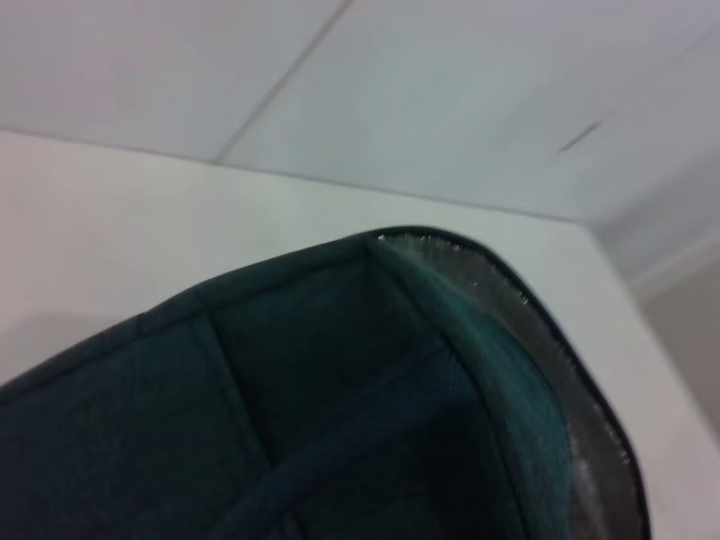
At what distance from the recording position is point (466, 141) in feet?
2.032

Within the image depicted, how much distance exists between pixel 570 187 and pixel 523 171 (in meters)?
0.124

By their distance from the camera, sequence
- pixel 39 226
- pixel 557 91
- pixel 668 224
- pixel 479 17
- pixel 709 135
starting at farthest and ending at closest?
pixel 668 224 → pixel 709 135 → pixel 557 91 → pixel 479 17 → pixel 39 226

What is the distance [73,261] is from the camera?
382 millimetres

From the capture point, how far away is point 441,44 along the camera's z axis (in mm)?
481

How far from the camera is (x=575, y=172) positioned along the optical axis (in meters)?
0.784

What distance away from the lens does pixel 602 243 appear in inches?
42.25

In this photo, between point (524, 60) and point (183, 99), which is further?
point (524, 60)

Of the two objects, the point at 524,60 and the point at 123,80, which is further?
the point at 524,60

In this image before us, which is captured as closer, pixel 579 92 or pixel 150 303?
pixel 150 303

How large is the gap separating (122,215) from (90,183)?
0.086 ft

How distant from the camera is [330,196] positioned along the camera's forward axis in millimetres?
584

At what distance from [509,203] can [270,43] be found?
441 millimetres

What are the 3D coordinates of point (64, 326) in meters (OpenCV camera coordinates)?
(-0.149, 0.028, 0.357)

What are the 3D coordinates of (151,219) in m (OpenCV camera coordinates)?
(-0.128, -0.034, 0.437)

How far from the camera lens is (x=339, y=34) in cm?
43.4

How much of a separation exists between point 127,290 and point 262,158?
0.558 feet

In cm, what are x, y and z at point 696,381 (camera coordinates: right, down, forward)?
(75.1, 23.9, 151.3)

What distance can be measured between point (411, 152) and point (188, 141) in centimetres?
20.8

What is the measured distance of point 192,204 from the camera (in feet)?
1.536

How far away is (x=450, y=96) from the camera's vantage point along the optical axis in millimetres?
543

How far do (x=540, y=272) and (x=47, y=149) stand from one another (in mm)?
557

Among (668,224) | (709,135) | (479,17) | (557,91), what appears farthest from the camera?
(668,224)
